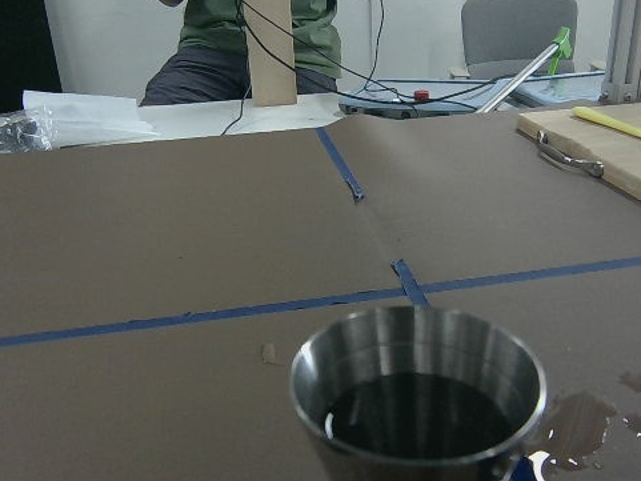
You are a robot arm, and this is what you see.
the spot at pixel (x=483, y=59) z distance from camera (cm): 232.2
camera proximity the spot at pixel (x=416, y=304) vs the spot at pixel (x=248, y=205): spot at pixel (x=416, y=304)
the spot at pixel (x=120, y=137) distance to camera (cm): 109.8
